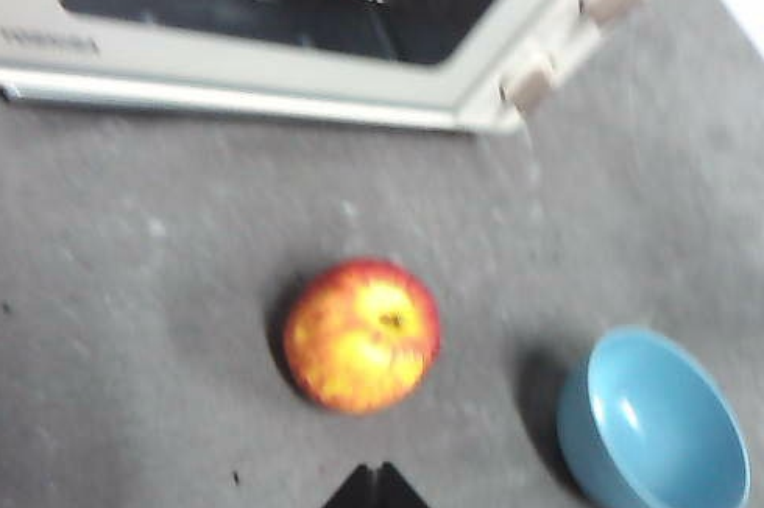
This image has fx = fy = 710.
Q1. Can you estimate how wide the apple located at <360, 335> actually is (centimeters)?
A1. 7

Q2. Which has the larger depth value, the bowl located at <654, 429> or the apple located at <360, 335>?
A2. bowl

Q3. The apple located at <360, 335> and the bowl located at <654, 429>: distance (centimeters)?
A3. 24

